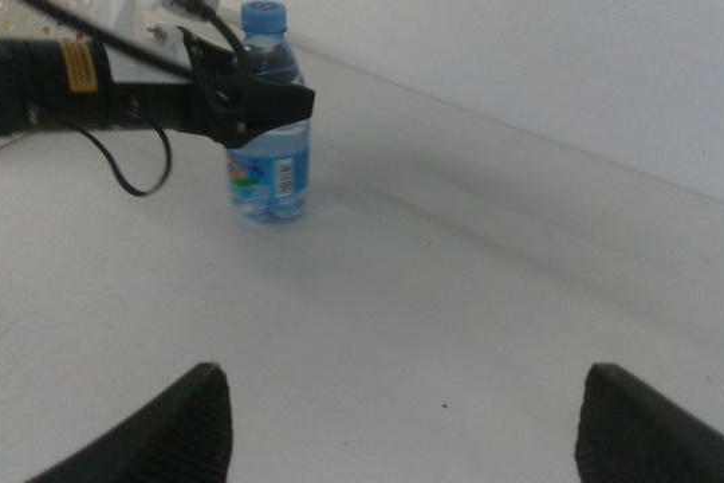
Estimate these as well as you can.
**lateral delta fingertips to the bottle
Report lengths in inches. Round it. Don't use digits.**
Four inches to the left.

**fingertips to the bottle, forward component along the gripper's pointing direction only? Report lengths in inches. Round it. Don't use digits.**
Fourteen inches.

